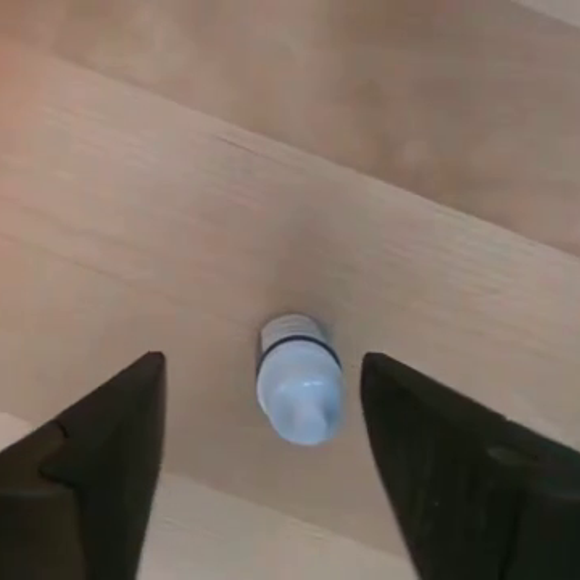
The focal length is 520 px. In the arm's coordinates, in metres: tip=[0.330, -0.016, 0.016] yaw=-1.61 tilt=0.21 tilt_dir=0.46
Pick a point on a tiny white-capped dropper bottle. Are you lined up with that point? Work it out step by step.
Tiny white-capped dropper bottle: at (297, 382)
Where the gripper would land: (277, 379)
Error right in the image ≈ 0.004 m
Error up in the image ≈ 0.002 m
Image right, in the arm's axes = (cos(yaw), sin(yaw)) = (cos(-1.61), sin(-1.61)) = (-0.039, -0.999)
Image up, in the arm's axes = (-sin(yaw), cos(yaw)) = (0.999, -0.039)
Move = error right * image right + error up * image up = 0.004 * (-0.039, -0.999) + 0.002 * (0.999, -0.039) = (0.002, -0.004) m
Goal = tip + move = (0.330, -0.016) + (0.002, -0.004) = (0.332, -0.020) m
Length of the move = sqrt(0.002^2 + (-0.004)^2) = 0.004 m
Lined up (within 0.02 m)? 0.004 < 0.02, so yes
